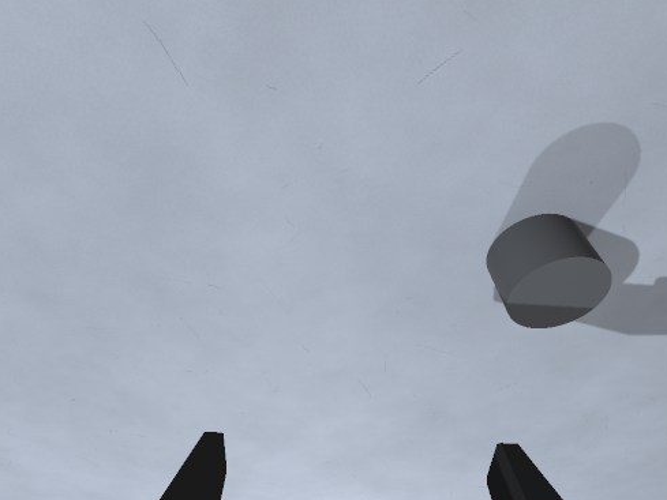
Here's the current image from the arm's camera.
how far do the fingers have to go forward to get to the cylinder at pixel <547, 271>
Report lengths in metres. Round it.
Estimated 0.08 metres.
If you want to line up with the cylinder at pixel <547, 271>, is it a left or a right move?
Right.
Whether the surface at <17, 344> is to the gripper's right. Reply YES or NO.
NO
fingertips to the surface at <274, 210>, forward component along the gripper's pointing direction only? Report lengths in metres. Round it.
That'd be 0.09 metres.
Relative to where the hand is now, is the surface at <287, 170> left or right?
Left.
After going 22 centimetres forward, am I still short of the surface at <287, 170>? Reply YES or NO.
NO
